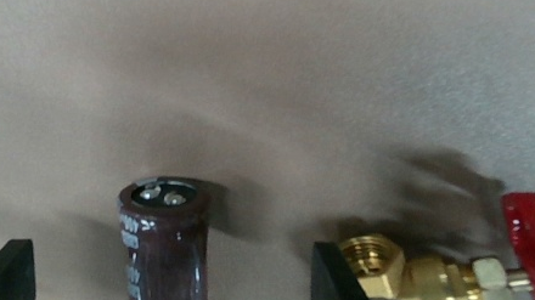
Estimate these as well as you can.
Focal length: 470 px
Bucketing x into two bins where bin 0 is the right half, which does the brass valve fall in, column 1 or column 0?
=> column 0
To guard the electrolytic capacitor against a sideways collision with the brass valve, on which side of the electrolytic capacitor should a bumper go, left or right?
=> right
